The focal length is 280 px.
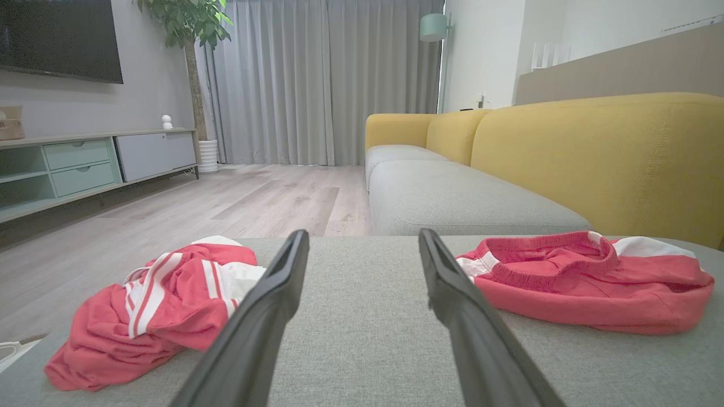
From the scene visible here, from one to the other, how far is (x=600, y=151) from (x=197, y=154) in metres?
3.081

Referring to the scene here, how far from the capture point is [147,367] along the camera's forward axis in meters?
0.225

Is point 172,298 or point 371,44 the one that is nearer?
point 172,298

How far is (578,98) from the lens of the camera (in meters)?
1.242

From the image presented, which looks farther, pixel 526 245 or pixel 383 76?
pixel 383 76

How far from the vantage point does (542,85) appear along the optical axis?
1.515 metres

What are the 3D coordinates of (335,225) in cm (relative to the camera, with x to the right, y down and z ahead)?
(-15.3, 5.9, 163.1)

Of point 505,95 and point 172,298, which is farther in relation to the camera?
point 505,95

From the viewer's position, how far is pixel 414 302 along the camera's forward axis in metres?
0.313

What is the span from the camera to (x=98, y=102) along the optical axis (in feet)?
6.562

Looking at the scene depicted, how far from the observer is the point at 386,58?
3.423 meters

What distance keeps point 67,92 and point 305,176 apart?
74.94 inches

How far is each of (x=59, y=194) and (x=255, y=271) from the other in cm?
190.5

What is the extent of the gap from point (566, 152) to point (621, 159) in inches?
8.17

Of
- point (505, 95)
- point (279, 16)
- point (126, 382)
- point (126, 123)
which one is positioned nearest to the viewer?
point (126, 382)

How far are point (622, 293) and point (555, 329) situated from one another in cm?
9.3

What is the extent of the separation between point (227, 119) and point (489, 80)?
3.133m

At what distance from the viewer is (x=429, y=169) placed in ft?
4.191

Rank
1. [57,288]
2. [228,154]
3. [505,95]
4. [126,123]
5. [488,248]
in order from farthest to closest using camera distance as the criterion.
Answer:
[228,154] > [126,123] > [505,95] > [57,288] > [488,248]

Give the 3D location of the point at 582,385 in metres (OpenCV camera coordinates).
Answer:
(0.180, 0.139, 0.216)

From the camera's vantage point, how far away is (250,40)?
334.7 centimetres

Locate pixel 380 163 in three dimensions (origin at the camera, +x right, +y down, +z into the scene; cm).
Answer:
(11.5, -32.2, 171.2)

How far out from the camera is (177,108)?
9.592ft
